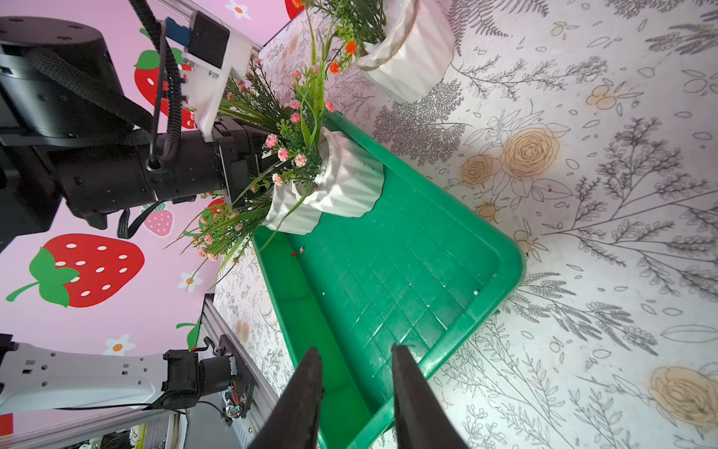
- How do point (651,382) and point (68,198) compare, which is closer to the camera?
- point (651,382)
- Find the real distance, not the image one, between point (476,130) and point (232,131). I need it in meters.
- 0.224 m
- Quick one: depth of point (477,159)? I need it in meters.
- 0.235 m
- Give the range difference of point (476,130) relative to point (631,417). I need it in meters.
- 0.092 m
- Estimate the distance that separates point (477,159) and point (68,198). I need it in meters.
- 0.331 m
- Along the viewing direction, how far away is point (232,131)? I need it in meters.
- 0.221 m
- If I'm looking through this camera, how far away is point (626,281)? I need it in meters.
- 0.156 m
